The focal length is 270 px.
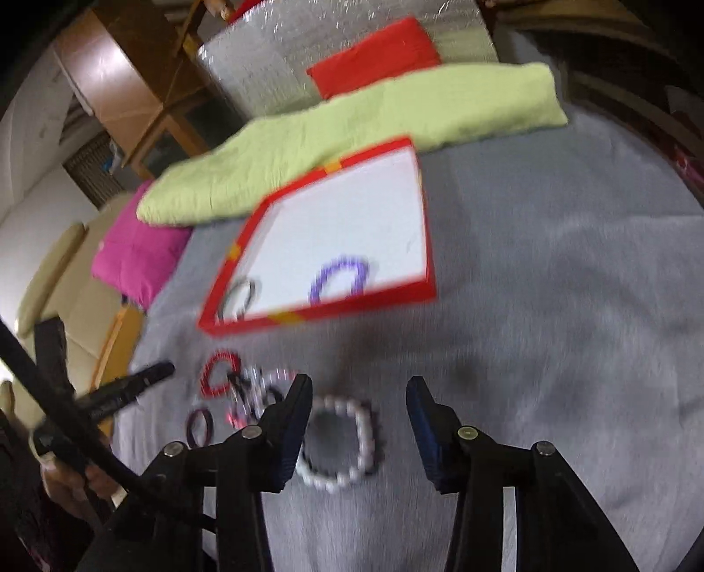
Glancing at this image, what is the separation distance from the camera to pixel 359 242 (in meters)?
0.26

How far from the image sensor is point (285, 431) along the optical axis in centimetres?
8.1

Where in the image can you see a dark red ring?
(198, 427)

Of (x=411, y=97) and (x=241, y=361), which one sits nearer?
(x=241, y=361)

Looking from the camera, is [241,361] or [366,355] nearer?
[366,355]

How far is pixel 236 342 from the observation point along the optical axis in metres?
0.28

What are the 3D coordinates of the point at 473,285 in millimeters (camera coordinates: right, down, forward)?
(86, -18, 186)

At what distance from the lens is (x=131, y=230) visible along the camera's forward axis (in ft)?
1.72

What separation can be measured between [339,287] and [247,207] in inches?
13.02

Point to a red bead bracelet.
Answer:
(220, 374)

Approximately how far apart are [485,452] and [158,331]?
550 mm

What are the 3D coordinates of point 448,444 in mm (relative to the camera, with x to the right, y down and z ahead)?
(28, 41, 73)

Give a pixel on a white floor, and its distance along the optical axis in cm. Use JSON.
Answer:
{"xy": [345, 220], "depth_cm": 29.9}

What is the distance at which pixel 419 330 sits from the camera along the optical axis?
185 mm

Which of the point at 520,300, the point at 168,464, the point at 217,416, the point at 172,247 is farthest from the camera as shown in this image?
the point at 172,247

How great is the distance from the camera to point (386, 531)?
119mm

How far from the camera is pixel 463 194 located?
0.809ft

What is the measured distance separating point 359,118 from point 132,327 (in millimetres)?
656

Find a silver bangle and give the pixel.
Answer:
(240,295)

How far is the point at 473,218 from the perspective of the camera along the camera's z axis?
22.4cm

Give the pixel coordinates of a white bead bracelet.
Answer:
(343,440)

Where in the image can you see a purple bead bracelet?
(339, 282)

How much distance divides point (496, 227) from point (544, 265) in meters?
0.06
